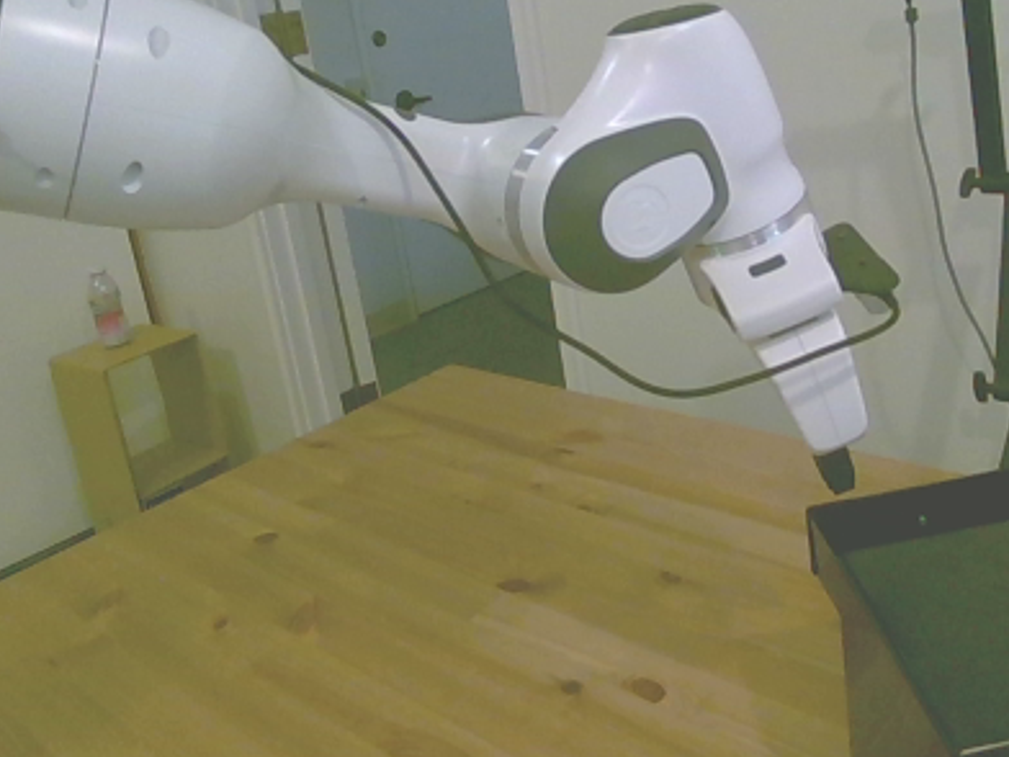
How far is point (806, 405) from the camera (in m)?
0.565
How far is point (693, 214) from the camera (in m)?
0.541
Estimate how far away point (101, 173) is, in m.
0.405
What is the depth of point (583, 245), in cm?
52.3
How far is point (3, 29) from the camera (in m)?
0.381
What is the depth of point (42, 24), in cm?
38.8
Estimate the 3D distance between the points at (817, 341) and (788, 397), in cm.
3.5
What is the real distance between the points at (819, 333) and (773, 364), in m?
0.031
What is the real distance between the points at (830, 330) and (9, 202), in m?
0.400
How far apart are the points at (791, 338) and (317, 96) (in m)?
0.288
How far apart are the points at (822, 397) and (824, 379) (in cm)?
1.1
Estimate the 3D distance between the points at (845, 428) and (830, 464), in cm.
11.5
